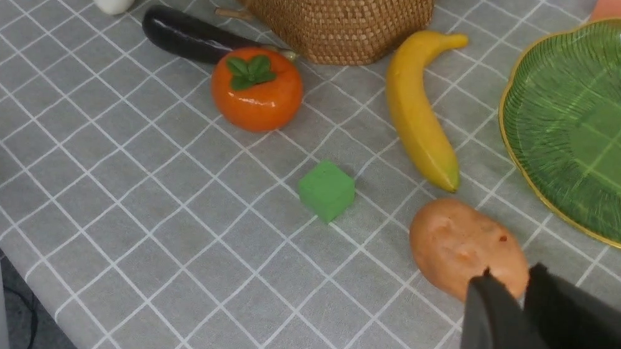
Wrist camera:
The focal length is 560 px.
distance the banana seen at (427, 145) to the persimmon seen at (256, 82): 0.16 meters.
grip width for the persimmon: 0.08 meters.
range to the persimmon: 0.51 meters.
